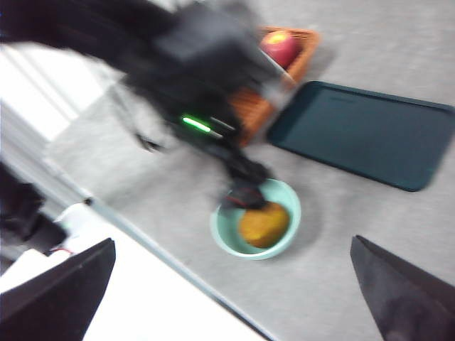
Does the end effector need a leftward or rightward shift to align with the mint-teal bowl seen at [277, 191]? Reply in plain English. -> Right, judging by the image.
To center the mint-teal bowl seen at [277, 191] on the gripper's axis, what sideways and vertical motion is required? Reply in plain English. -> Move 6.4 cm right and 12.5 cm down.
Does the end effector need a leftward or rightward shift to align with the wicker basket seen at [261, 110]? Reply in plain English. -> Right, judging by the image.
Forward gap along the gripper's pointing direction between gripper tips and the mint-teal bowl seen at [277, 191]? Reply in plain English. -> That'd be 31.6 cm.
